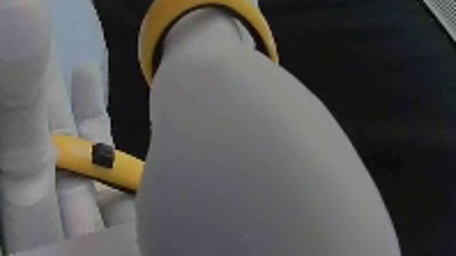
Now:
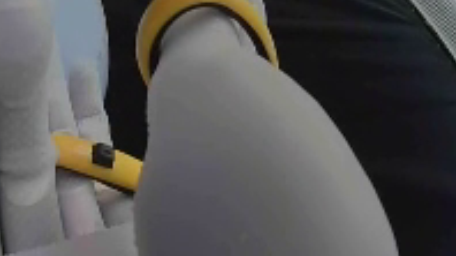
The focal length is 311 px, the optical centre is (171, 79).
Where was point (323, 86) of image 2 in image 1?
[308, 56]
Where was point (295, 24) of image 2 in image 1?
out of view
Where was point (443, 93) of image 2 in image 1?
[426, 50]
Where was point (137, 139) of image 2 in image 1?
[136, 137]
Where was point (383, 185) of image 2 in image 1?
[374, 147]
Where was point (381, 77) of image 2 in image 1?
[364, 41]
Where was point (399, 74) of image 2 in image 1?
[382, 37]
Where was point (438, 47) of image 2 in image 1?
[418, 6]
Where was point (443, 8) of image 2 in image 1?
out of view
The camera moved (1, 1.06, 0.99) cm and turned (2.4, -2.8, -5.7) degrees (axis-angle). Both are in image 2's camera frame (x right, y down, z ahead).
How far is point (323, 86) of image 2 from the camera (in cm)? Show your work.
Match in image 1: (308, 56)
Lens distortion: too large to triangulate
Depth ≈ 105.1 cm
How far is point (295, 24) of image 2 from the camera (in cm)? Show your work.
Match in image 1: out of view, so can't triangulate
Depth ≈ 124.5 cm
